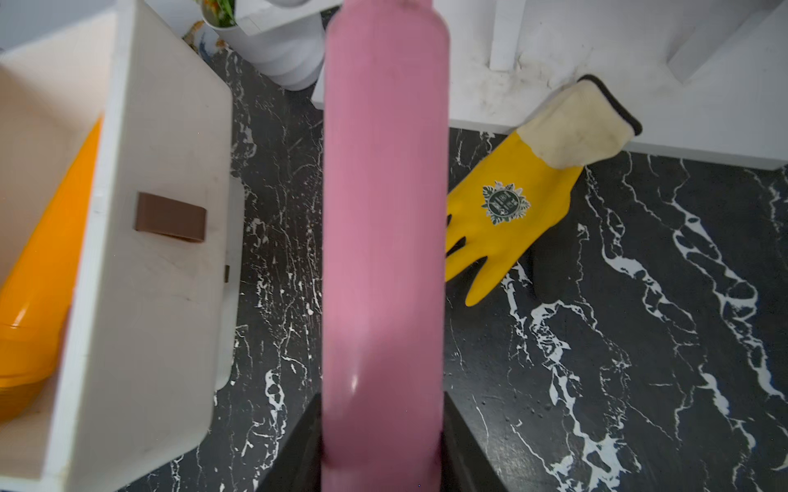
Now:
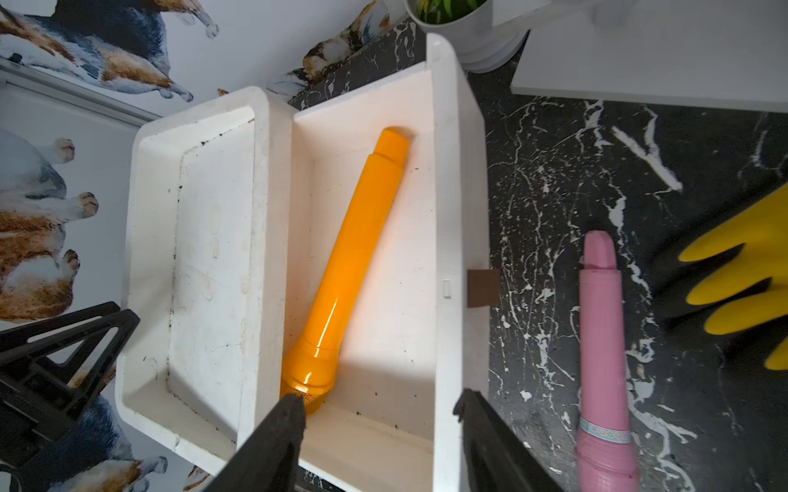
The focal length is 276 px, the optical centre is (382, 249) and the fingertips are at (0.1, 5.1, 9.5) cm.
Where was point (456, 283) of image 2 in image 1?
[105, 196]
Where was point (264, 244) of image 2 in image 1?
out of view
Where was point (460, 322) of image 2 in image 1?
[105, 234]
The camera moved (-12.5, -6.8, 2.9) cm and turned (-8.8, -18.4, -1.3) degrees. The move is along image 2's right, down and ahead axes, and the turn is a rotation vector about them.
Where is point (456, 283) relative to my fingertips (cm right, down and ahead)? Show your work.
Same point in image 1: (105, 196)
Lens distortion: small
Without the rotation = (105, 196) rotated by (8.8, 18.4, 1.3) degrees = (238, 162)
Disparity in x = 238 - 456 = -218 px
Pixels from centre = 238 - 382 = -144 px
Depth = (focal length * move right - pixels from centre * move ahead) / disparity = (276 * (-12.5) - (-144) * 2.9) / (-218) = (-3450 - (-417.6)) / (-218) = -3032.4 / (-218) = 13.9 cm
Right of the camera = (x - centre x) * depth / focal length = (456 - 382) * 13.9 / 276 = 3.7 cm
Down from the camera = (y - centre y) * depth / focal length = (283 - 249) * 13.9 / 276 = 1.7 cm
From the fingertips = (right, down, depth) - fingertips = (3.7, 1.7, 13.9) - (0.1, 5.1, 9.5) = (3.6, -3.4, 4.4) cm
Between the fingers? no
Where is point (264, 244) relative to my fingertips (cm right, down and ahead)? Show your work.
Same point in image 1: out of view, so can't triangulate
Depth by eye ≈ 18.9 cm
Right of the camera = (x - centre x) * depth / focal length = (264 - 382) * 18.9 / 276 = -8.1 cm
Down from the camera = (y - centre y) * depth / focal length = (244 - 249) * 18.9 / 276 = -0.3 cm
From the fingertips = (right, down, depth) - fingertips = (-8.1, -0.3, 18.9) - (0.1, 5.1, 9.5) = (-8.2, -5.4, 9.4) cm
Between the fingers? no
